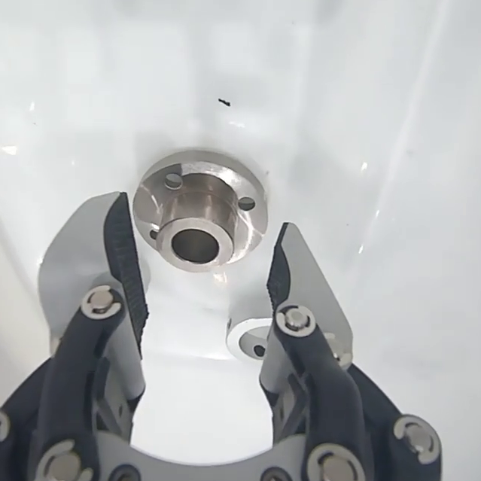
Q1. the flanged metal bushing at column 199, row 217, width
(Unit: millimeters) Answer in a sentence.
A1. Side to side, the width of the flanged metal bushing at column 199, row 217 is about 53mm.

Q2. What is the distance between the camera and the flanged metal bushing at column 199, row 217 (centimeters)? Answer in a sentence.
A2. The z-distance from the camera to the flanged metal bushing at column 199, row 217 is 12.9cm.

